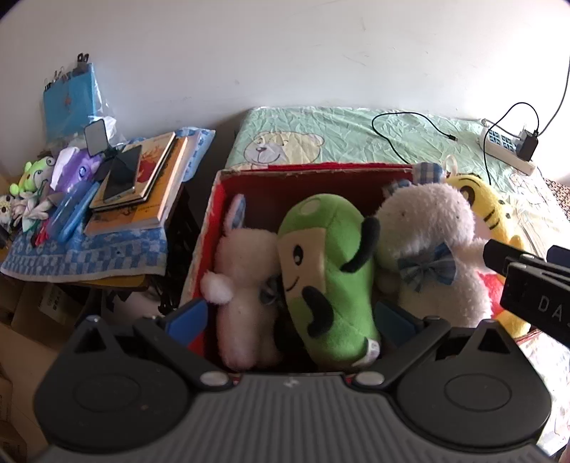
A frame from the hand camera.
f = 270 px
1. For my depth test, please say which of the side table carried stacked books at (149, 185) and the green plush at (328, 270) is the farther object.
It's the side table carried stacked books.
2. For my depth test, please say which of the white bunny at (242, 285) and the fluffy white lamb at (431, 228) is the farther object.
It's the white bunny.
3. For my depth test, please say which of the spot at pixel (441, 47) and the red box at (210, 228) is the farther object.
It's the spot at pixel (441, 47).
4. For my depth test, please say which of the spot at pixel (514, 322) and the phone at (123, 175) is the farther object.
It's the phone at (123, 175).
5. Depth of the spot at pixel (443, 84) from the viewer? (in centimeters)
About 51.6cm.
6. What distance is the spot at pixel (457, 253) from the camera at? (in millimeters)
Roughly 152mm from the viewpoint.
